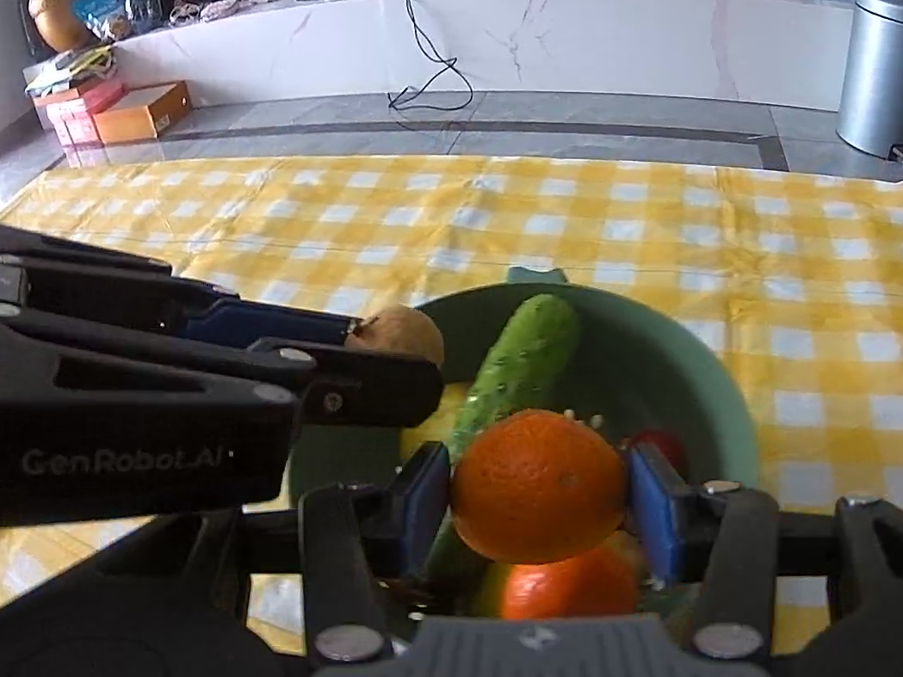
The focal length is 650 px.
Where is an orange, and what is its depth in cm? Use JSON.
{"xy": [538, 490], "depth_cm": 12.5}
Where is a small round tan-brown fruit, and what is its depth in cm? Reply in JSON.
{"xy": [399, 327], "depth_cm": 17.4}
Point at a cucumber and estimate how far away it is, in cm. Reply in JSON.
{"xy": [518, 374], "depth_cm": 27.0}
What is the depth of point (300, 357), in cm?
12.5
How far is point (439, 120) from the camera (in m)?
1.66
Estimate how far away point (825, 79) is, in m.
1.55
